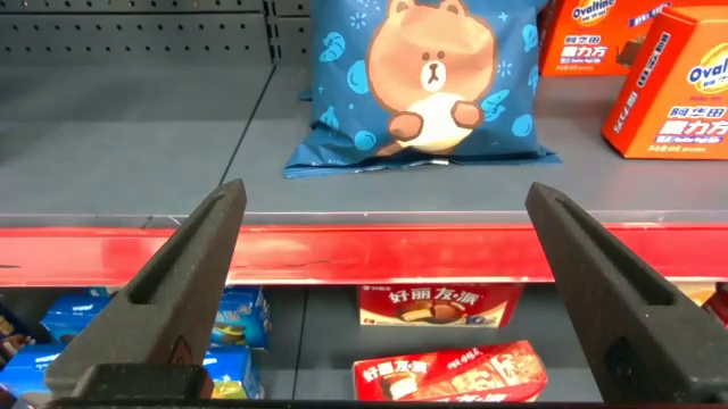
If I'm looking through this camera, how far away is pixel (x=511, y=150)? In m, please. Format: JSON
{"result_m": 0.270}
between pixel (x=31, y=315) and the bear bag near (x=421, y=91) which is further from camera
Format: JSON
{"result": "pixel (x=31, y=315)"}
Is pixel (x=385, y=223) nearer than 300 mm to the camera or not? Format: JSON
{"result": true}
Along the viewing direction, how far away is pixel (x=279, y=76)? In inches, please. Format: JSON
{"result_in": 16.8}
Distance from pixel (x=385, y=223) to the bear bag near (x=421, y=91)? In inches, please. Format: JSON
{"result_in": 3.5}
